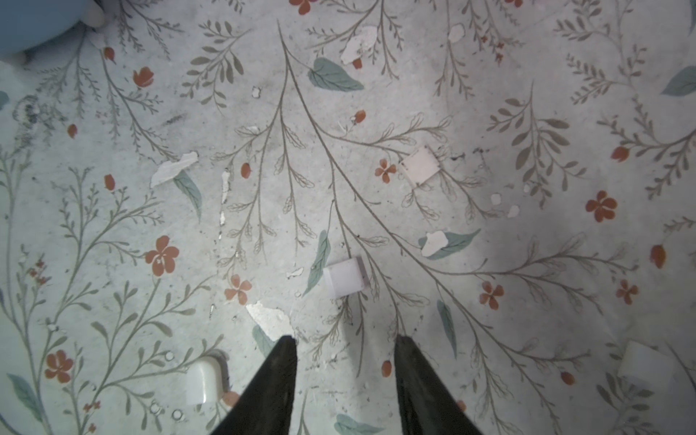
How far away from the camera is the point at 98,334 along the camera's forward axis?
0.134 m

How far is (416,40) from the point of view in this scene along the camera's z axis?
0.145m

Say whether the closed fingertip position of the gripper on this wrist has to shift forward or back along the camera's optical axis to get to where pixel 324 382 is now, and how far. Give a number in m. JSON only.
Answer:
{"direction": "forward", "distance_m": 0.037}

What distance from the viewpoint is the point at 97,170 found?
0.139 metres

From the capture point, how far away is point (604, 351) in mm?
134

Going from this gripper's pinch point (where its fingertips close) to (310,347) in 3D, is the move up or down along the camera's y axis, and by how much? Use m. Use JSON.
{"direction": "down", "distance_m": 0.018}

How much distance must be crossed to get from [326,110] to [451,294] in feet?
0.397

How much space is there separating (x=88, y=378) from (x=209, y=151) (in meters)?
0.133

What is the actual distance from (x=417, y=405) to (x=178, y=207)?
14.5 cm

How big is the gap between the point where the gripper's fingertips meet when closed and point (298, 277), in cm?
5.1

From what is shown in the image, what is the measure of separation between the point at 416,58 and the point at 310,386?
0.606 feet

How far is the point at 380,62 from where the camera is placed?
0.144 metres

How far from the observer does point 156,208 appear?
138mm

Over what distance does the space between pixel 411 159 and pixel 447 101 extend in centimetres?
4.3

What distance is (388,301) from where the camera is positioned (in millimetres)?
135

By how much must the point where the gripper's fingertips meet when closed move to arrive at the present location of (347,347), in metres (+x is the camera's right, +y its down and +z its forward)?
(0.000, 0.018, 0.038)

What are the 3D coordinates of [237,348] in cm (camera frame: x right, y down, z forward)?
(-5.9, 6.9, 13.3)

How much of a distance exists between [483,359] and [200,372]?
0.152 m

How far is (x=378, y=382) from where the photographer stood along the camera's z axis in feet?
0.434

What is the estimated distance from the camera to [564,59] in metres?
0.145

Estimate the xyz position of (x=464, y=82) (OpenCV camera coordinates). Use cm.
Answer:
(7.1, -7.2, 14.4)

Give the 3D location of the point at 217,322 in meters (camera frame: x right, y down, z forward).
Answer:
(-0.070, 0.056, 0.134)
